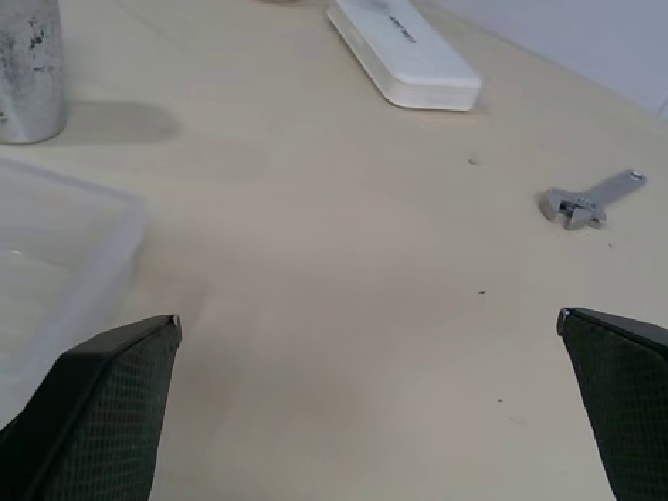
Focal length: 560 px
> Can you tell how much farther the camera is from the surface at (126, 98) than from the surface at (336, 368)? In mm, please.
125 mm
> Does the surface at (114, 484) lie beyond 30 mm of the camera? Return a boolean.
true
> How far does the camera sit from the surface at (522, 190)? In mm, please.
380 mm
